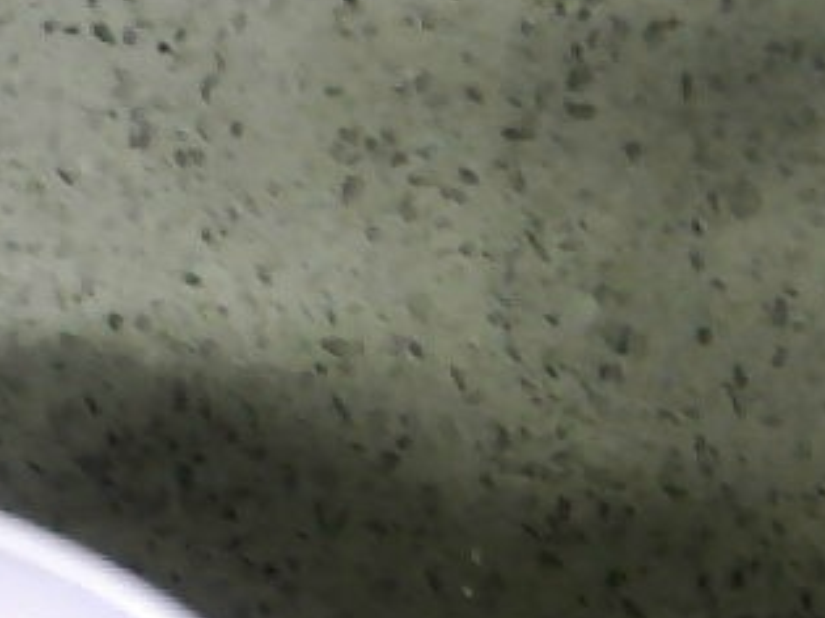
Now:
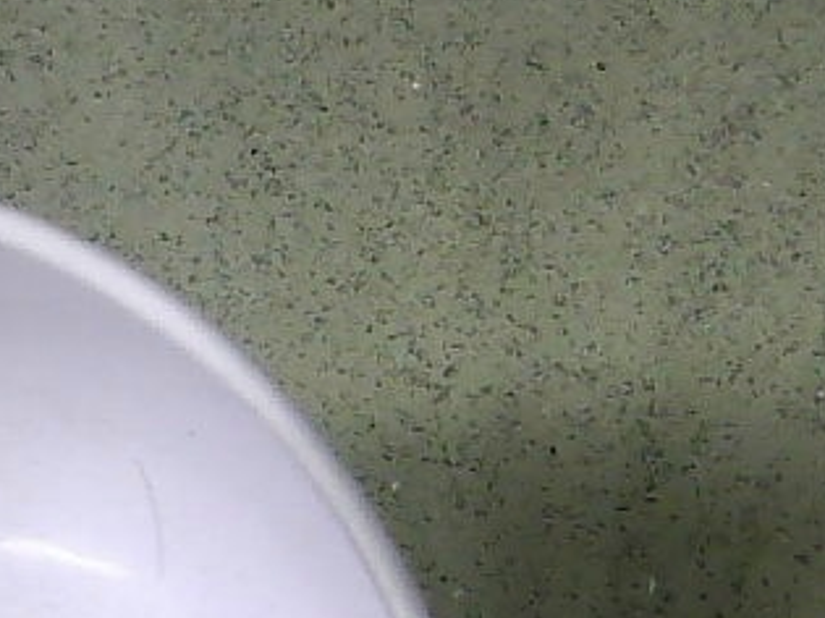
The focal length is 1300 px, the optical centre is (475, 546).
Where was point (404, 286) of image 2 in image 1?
out of view
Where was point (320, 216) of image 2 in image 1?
out of view
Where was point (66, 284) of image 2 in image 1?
moved
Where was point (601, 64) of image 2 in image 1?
out of view
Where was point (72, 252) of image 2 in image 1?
moved
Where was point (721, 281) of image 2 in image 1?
out of view
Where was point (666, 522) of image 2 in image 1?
[620, 164]
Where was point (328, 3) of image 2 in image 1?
out of view
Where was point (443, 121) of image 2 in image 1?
out of view
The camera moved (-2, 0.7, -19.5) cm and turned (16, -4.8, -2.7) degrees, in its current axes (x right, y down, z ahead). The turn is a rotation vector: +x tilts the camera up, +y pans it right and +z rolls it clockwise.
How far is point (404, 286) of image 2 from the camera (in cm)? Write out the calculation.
In image 1: out of view, so can't triangulate
Depth ≈ 38.9 cm
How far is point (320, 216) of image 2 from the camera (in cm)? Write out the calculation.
In image 1: out of view, so can't triangulate
Depth ≈ 39.9 cm
